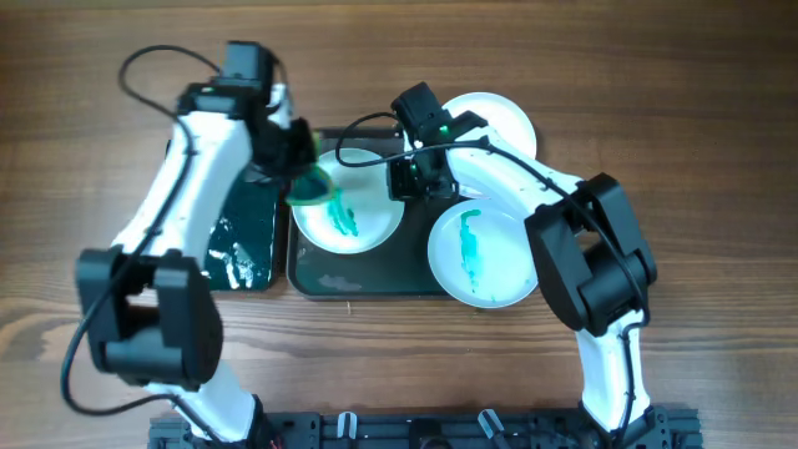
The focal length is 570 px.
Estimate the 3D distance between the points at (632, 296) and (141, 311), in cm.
44.7
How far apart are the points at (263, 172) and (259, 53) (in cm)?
16.2
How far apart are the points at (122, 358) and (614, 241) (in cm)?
44.9
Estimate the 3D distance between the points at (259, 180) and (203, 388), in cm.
31.4
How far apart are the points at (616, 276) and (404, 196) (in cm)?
38.0
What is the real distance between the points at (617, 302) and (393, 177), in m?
0.40
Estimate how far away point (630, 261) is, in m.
0.53
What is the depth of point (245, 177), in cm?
76.4
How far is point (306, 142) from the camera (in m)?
0.75
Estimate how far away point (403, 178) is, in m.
0.85
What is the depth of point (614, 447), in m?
0.67
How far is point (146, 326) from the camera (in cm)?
47.3
